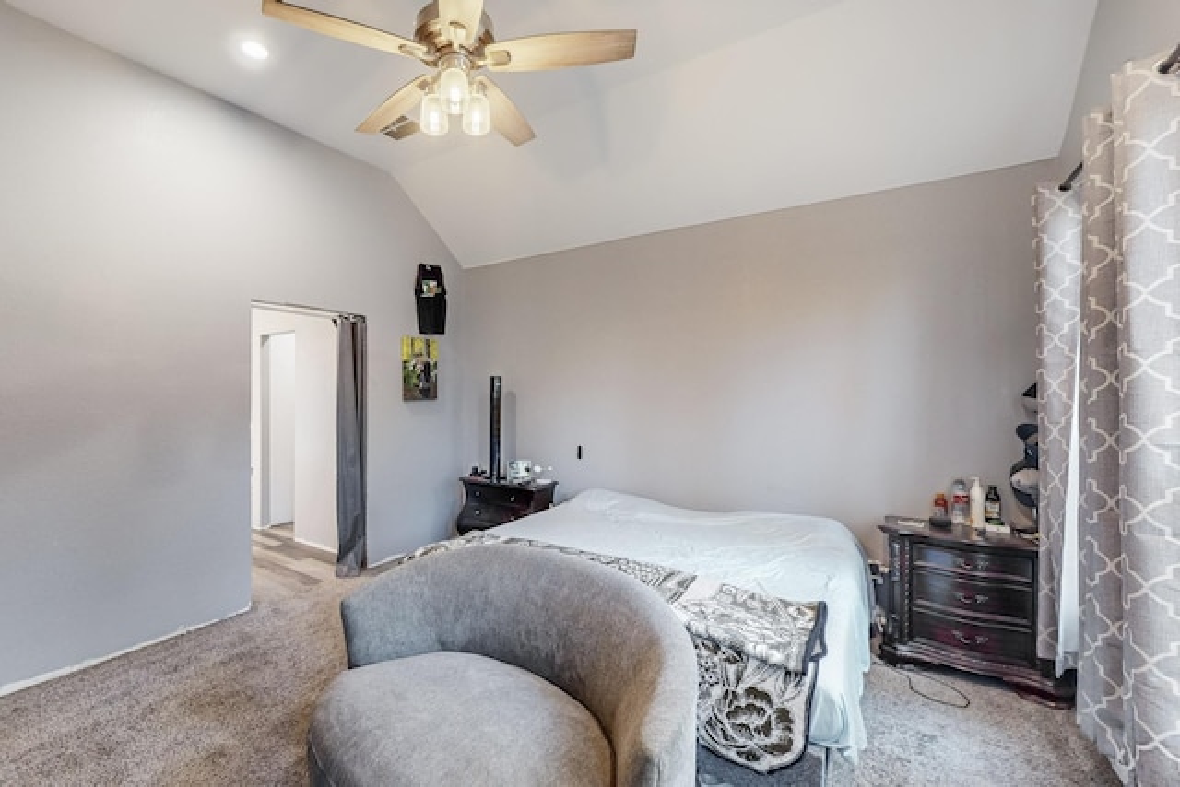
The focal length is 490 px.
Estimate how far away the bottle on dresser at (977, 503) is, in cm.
268.4
